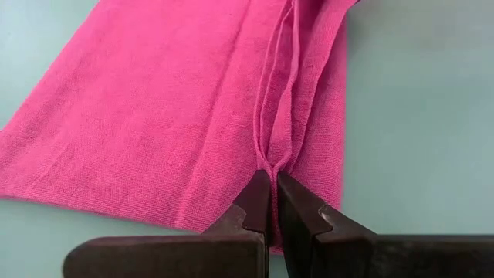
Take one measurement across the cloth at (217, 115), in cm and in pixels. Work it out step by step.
Real size ≈ 17.2 cm
Opposite edges: (15, 115), (343, 115)
Size in pixels = 343 - 15 = 328 px
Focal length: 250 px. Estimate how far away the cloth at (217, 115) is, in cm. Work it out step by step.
Distance = focal length · real size / size in pixels = 250 · 17.2 / 328 = 13.1 cm
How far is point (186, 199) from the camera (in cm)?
11.1
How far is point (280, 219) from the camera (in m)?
0.089
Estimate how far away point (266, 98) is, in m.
0.126
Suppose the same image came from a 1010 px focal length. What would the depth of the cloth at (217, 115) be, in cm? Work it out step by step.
Distance = focal length · real size / size in pixels = 1010 · 17.2 / 328 = 53.0 cm
